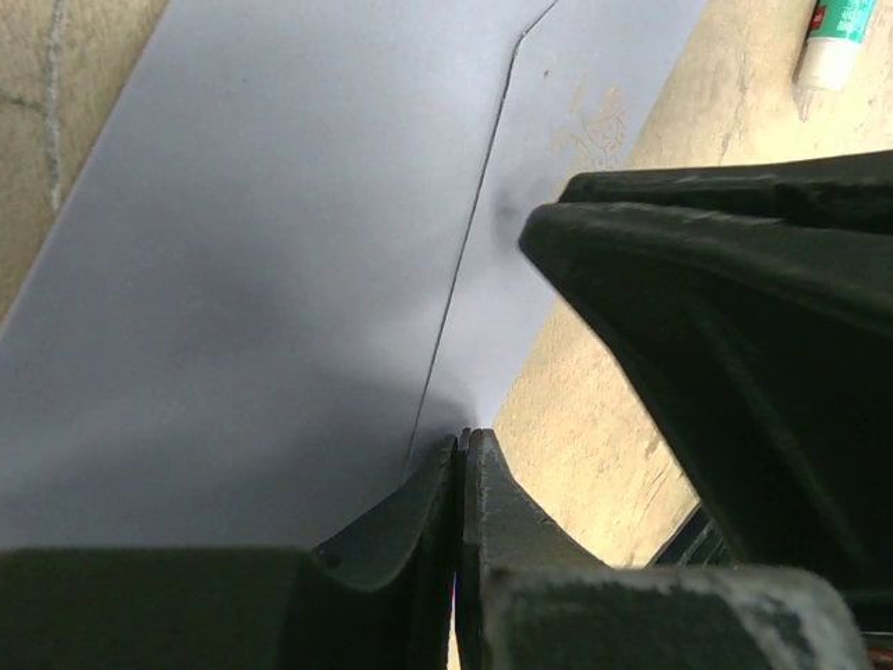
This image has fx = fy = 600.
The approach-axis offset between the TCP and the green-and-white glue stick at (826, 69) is 16 centimetres.
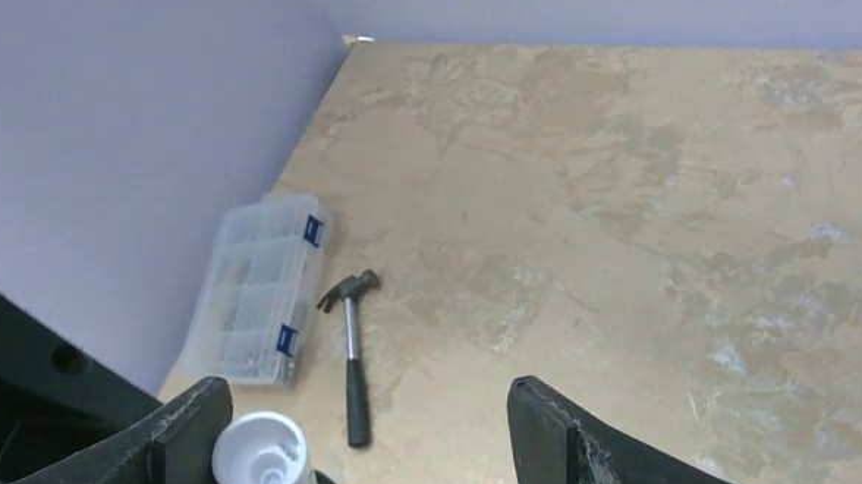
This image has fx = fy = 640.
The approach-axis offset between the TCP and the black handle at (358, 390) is 26 centimetres.
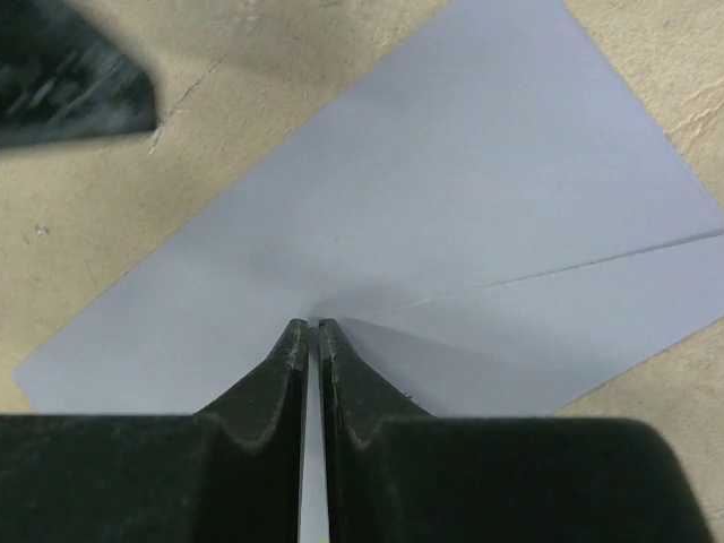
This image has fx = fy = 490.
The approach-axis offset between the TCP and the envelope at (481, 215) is 3 centimetres.
